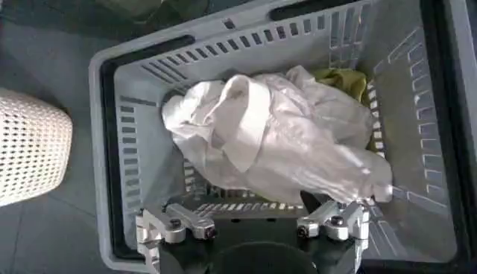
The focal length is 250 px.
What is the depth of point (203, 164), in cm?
39.8
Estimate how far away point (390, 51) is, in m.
0.276
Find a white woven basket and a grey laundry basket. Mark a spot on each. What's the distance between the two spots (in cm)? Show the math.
White woven basket: at (35, 125), depth ≈ 54.8 cm
Grey laundry basket: at (376, 36), depth ≈ 28.3 cm
Difference across the image ≈ 62.3 cm
Depth difference = 54.8 − 28.3 = 26.5 cm
Distance = √(difference across the image² + depth difference²) = √(62.3² + 26.5²) = 67.7 cm
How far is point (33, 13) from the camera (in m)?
0.650
